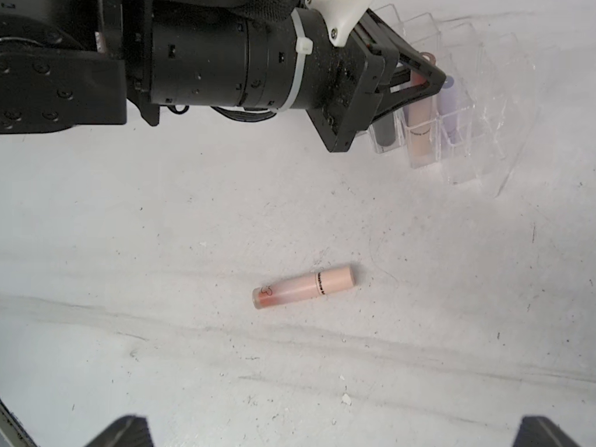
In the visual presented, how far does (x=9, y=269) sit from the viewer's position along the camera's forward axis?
1.628 ft

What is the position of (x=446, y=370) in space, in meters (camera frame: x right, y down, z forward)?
(0.118, 0.108, 0.301)

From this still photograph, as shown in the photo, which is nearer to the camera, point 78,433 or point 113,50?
point 113,50

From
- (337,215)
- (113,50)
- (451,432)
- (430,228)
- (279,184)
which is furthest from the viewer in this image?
(279,184)

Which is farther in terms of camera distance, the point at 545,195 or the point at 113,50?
the point at 545,195

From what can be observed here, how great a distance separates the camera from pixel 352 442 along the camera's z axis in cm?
30.5

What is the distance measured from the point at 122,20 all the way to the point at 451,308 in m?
0.288

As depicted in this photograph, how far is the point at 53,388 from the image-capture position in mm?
413

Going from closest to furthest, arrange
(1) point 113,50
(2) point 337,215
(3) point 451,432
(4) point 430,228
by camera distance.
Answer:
(1) point 113,50 → (3) point 451,432 → (4) point 430,228 → (2) point 337,215

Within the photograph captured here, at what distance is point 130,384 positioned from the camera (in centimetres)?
38.8

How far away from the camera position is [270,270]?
0.385 m

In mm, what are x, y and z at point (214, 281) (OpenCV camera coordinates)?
(-81, 53, 401)

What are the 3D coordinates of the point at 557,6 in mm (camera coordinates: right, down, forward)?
(282, -220, 395)

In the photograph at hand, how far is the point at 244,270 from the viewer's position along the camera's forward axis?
0.395 metres

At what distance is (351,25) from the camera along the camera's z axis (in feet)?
0.704

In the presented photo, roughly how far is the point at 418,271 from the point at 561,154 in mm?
166

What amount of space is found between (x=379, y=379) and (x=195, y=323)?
7.20 inches

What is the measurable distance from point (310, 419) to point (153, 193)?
295mm

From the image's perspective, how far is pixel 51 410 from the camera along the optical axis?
1.326ft

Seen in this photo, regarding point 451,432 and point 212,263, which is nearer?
point 451,432

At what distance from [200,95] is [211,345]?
241mm

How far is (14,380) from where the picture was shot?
43.2 centimetres

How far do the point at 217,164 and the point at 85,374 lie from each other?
23.8cm
